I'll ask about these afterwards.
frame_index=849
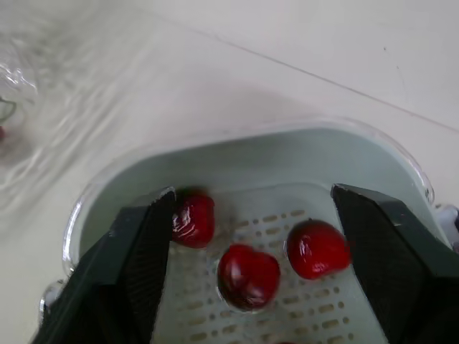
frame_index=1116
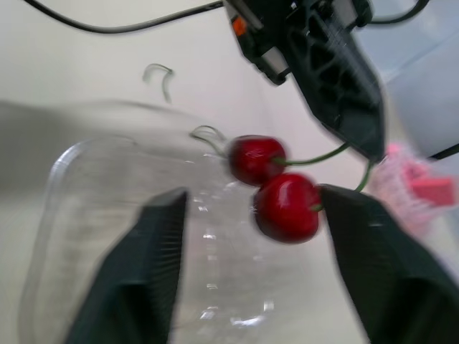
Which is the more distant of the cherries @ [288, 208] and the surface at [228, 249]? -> the surface at [228, 249]
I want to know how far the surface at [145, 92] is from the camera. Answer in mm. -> approximately 327 millimetres
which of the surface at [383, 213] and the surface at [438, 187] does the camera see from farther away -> the surface at [438, 187]
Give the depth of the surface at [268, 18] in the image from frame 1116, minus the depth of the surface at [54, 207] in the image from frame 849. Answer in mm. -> -66 millimetres
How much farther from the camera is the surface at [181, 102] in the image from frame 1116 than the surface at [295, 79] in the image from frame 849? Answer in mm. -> 123 millimetres
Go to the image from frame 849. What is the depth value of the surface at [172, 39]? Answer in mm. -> approximately 245 millimetres
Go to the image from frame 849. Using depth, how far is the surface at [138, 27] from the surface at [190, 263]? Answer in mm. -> approximately 212 millimetres
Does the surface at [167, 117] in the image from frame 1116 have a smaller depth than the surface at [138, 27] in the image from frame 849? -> nope
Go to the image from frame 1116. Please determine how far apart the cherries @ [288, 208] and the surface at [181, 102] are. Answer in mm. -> approximately 279 millimetres
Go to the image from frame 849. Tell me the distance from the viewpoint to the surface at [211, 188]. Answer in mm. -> approximately 171 millimetres
